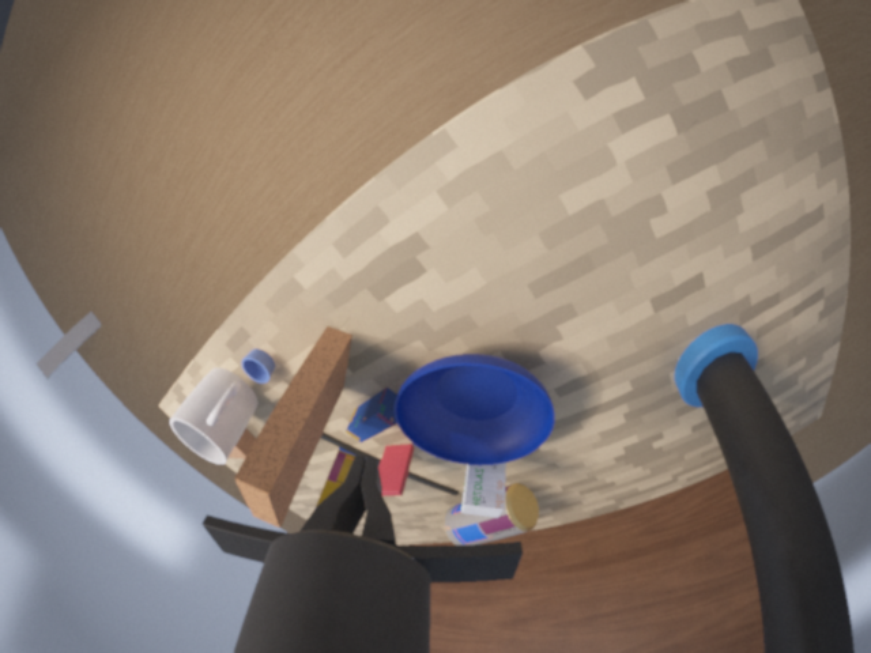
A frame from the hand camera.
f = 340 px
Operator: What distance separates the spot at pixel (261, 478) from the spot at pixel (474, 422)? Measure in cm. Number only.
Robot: 21.3
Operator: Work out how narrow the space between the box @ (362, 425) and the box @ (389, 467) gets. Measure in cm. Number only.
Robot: 5.1
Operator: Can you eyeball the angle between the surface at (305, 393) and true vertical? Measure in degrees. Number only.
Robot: 0
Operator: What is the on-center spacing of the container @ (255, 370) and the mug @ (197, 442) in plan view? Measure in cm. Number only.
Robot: 10.2
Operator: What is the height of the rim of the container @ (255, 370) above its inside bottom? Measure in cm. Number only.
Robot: 1.4
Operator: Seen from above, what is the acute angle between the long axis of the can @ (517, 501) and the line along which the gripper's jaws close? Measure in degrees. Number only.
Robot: 49
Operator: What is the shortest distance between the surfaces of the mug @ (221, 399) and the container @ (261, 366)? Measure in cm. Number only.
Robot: 1.6
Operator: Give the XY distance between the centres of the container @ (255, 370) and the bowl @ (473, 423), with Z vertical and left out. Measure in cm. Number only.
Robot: 23.1
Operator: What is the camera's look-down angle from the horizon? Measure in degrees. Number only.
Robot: 53
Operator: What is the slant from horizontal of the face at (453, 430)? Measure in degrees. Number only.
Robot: 35
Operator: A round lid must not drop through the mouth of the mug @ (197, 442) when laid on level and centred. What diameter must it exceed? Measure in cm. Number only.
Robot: 7.6
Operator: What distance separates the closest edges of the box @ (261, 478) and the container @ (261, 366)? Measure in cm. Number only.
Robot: 5.5
